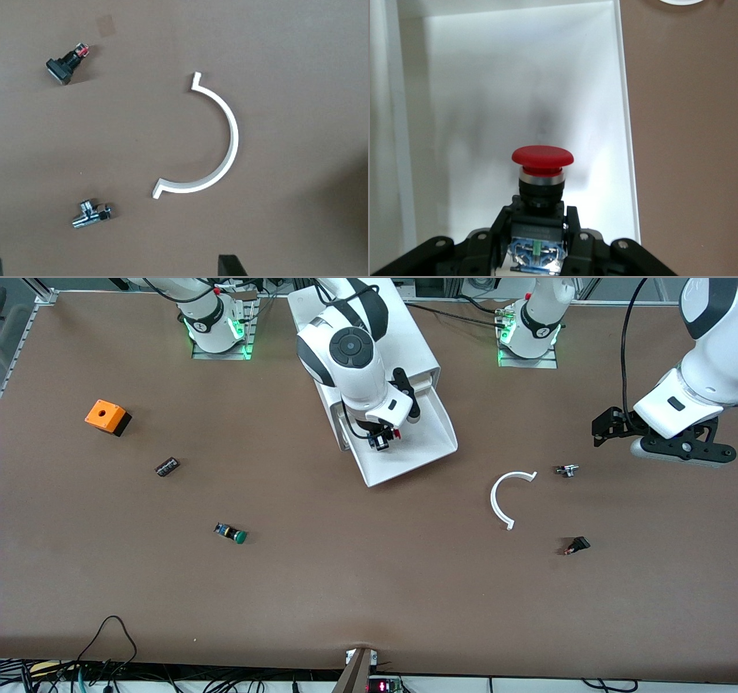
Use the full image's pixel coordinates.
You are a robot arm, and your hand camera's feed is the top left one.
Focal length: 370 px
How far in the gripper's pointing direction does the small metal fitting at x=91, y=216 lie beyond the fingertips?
Around 374 millimeters forward.
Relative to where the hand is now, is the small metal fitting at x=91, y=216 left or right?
Left, judging by the image.
